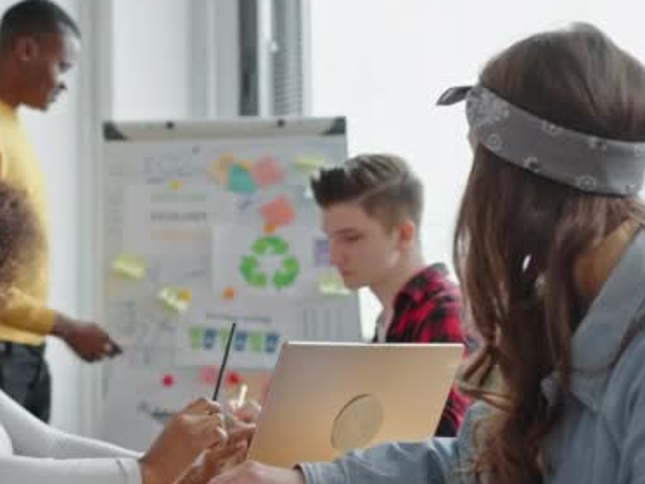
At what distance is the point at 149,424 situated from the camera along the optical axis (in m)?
3.41

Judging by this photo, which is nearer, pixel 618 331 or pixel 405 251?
pixel 618 331

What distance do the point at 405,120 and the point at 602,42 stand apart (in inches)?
94.5

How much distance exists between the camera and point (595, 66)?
1.15 meters

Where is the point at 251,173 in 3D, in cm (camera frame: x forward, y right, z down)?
(342, -20, -19)

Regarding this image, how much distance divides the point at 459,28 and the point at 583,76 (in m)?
2.32

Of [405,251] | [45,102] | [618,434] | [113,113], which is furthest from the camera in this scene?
[113,113]

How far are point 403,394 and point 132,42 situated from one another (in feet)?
8.24

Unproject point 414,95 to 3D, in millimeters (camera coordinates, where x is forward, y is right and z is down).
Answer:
(3548, 264, -421)

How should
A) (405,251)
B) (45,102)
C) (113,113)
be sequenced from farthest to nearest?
(113,113), (45,102), (405,251)

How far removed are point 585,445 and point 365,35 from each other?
2.76 m

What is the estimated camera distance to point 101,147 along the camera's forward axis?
3.87 meters

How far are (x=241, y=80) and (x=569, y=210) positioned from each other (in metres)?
3.05

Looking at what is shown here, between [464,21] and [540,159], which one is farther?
[464,21]

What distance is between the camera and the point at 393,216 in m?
2.59

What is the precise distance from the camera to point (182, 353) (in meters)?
3.40

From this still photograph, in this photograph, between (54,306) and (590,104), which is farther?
(54,306)

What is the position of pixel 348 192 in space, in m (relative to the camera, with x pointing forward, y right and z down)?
(2.60, 0.05, -0.10)

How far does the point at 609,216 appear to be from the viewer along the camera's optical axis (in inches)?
45.4

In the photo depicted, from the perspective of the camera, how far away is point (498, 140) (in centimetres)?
117

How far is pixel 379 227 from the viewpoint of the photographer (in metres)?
2.58

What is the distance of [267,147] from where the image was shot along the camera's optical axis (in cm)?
342

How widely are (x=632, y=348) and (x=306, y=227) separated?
2.29 metres
